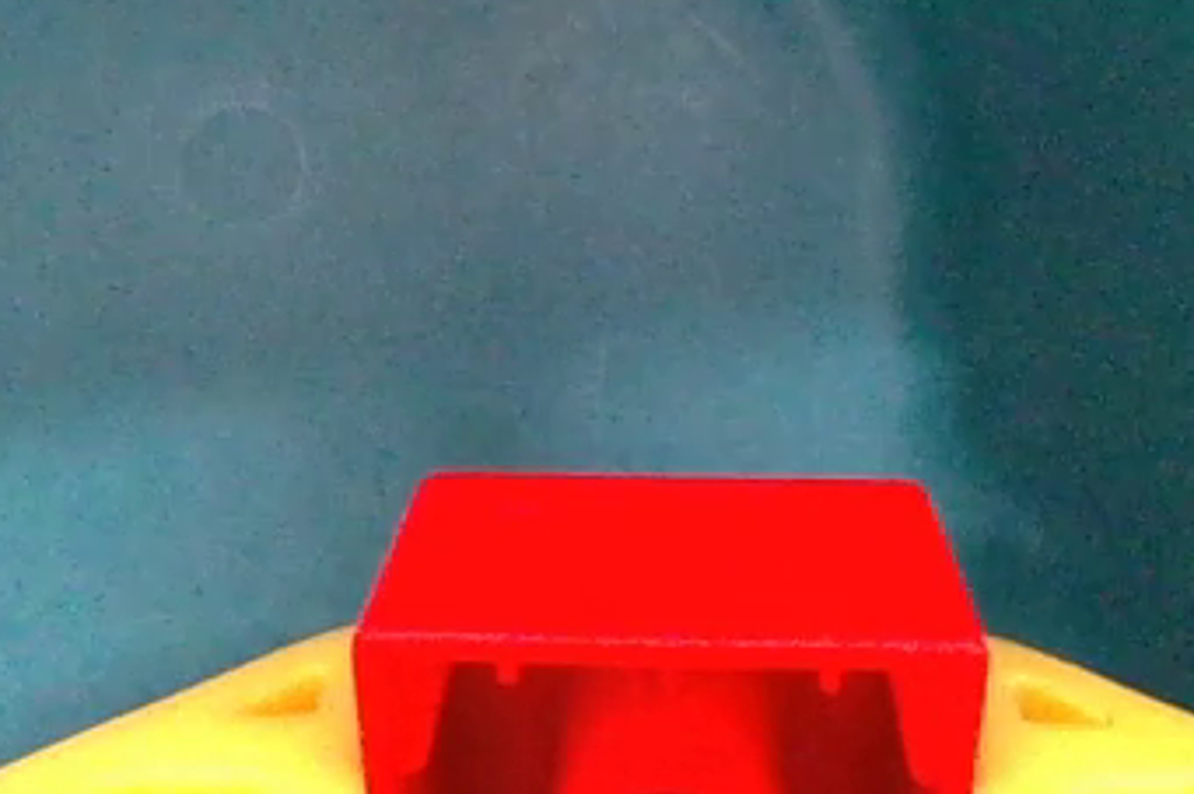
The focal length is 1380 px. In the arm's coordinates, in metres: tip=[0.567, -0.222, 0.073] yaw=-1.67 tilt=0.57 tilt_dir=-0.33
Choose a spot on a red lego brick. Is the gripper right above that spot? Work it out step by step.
Red lego brick: pixel (674, 708)
Going straight down, the gripper lands at: (668, 713)
Offset right in the image ≈ -0.003 m
Offset up in the image ≈ 0.007 m
Image right, in the arm's axes = (cos(yaw), sin(yaw)) = (cos(-1.67), sin(-1.67)) = (-0.099, -0.995)
Image up, in the arm's axes = (-sin(yaw), cos(yaw)) = (0.995, -0.099)
Move = offset right * image right + offset up * image up = -0.003 * (-0.099, -0.995) + 0.007 * (0.995, -0.099) = (0.007, 0.002) m
Target = tip + move = (0.567, -0.222) + (0.007, 0.002) = (0.574, -0.220) m
Distance to move = sqrt(0.007^2 + 0.002^2) = 0.007 m
Lined up (within 0.02 m)? 0.007 < 0.02, so yes
